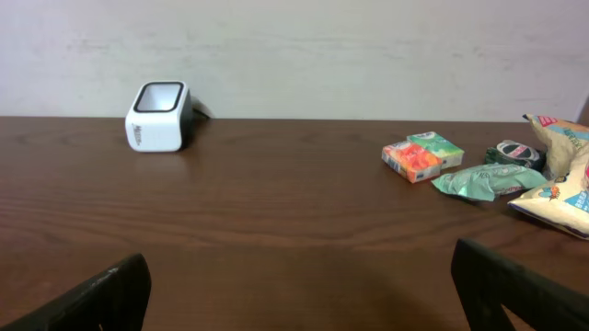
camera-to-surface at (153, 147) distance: 480 millimetres
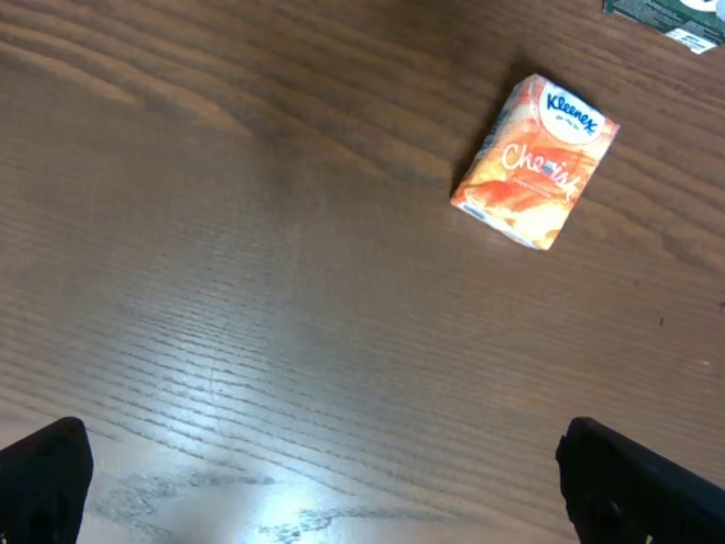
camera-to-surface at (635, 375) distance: 306 millimetres
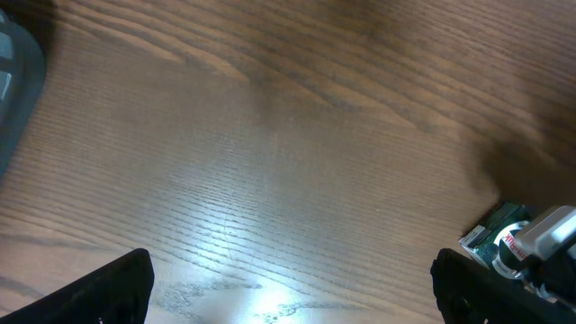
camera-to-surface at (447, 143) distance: 278 millimetres
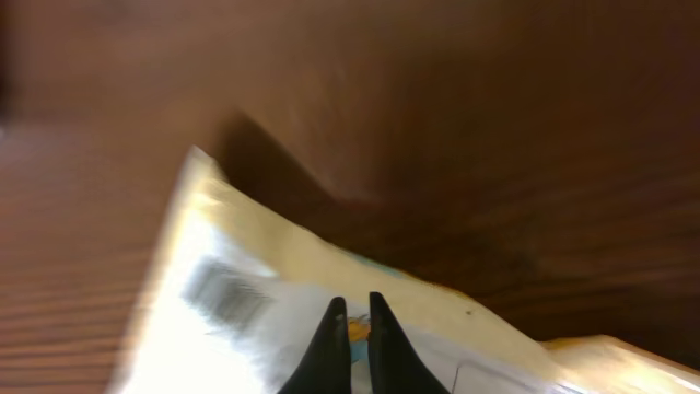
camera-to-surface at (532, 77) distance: 133 millimetres
